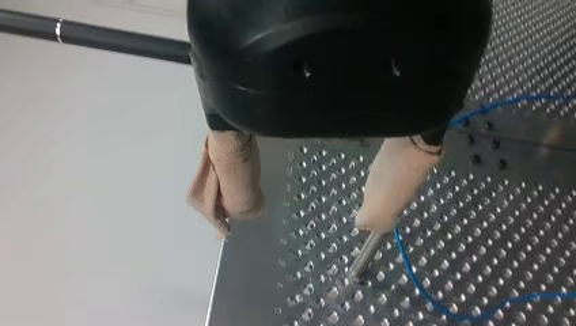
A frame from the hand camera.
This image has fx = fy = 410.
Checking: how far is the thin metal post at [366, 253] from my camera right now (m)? Looks like 0.315 m.
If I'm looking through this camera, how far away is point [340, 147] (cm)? About 43.8 cm.
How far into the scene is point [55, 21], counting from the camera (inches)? 20.9 in or so.
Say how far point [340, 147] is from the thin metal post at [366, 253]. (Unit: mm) Around 152 mm, point to point.
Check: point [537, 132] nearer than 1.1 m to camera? Yes
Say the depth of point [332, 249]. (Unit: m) That's 0.362 m.
